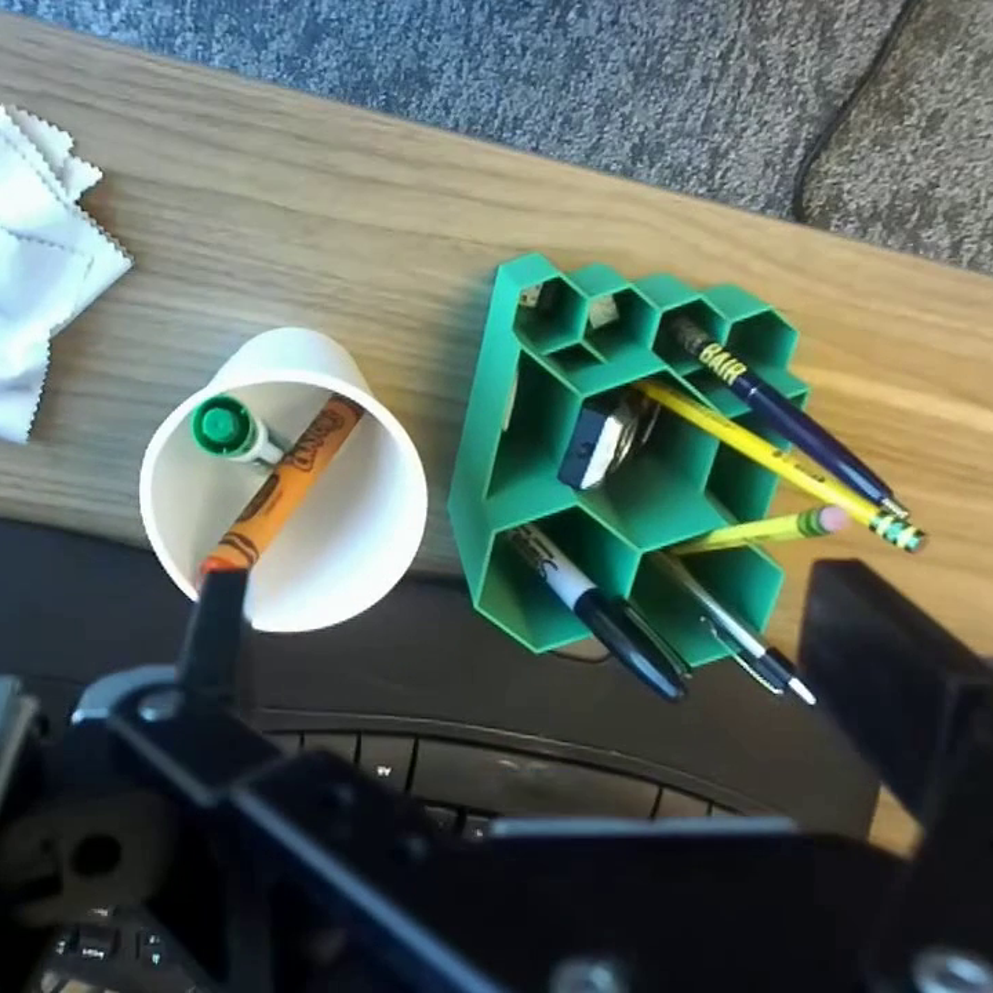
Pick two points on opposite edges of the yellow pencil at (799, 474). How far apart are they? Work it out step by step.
Actual span ≈ 11.3 cm
Endpoints: (640, 381), (921, 546)
Span in the image = √((921 - 640)² + (546 - 381)²) = 326 px
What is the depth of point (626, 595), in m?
0.355
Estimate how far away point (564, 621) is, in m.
0.369
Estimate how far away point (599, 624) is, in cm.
35.2
